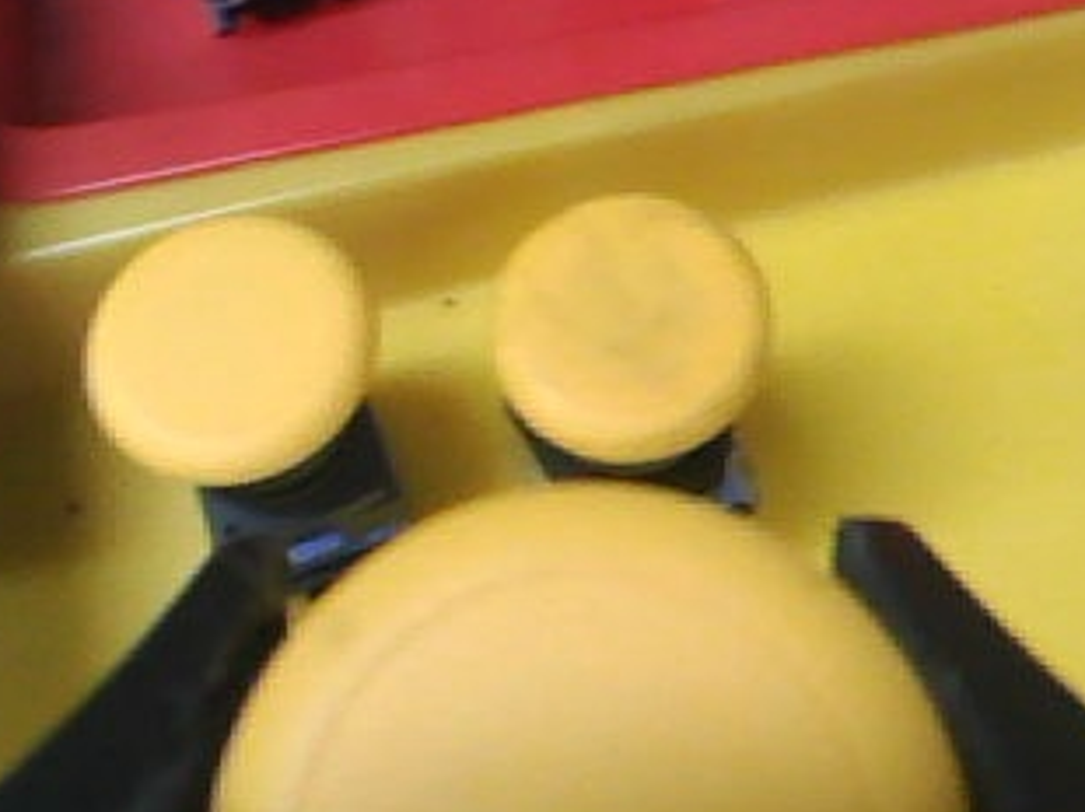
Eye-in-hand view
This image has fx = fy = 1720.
| the yellow button @ (232, 337) breadth (centimeters) | 3.8 |
